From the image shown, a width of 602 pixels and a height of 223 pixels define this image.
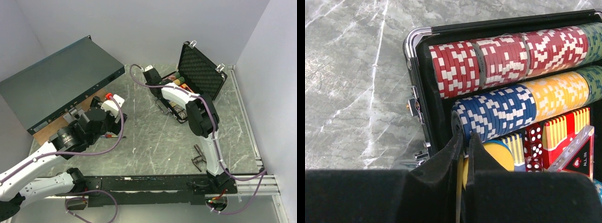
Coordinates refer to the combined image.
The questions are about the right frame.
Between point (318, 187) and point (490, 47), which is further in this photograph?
point (490, 47)

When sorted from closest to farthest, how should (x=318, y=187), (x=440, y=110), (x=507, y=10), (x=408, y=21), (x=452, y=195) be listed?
1. (x=318, y=187)
2. (x=452, y=195)
3. (x=440, y=110)
4. (x=408, y=21)
5. (x=507, y=10)

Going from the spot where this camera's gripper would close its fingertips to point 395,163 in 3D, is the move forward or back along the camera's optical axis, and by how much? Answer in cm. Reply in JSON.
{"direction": "forward", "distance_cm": 3.3}

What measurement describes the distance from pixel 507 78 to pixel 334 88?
0.131 metres

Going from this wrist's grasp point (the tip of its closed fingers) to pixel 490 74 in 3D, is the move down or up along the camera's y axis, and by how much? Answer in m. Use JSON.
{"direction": "up", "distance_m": 0.045}

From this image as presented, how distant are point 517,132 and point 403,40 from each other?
5.13 inches

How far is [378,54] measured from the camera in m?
0.164

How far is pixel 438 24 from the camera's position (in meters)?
0.174

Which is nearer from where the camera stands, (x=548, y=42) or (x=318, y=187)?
(x=318, y=187)

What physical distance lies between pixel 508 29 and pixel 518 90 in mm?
51

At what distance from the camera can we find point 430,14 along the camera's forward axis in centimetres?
17.1

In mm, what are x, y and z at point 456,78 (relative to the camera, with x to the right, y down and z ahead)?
(2, -22, 138)

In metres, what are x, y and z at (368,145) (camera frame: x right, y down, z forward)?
(-0.069, 0.028, 0.173)

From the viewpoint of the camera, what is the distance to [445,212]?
0.203 ft

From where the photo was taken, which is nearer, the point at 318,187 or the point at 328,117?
the point at 318,187

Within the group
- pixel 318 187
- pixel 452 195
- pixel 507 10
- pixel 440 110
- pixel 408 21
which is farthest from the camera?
pixel 507 10

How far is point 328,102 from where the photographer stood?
0.519 ft

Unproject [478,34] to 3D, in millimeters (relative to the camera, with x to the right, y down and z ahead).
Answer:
(20, -59, 153)

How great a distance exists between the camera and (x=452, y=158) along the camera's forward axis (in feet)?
0.303

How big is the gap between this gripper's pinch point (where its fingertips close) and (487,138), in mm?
21

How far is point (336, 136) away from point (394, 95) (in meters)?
0.053

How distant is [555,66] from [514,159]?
0.095 metres

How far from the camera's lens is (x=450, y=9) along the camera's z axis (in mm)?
175

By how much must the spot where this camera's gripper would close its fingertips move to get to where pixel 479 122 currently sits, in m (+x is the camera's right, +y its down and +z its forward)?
(0.009, -0.010, 0.001)

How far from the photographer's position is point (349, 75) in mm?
160

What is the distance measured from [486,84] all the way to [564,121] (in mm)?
113

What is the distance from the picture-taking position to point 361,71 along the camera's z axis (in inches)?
6.37
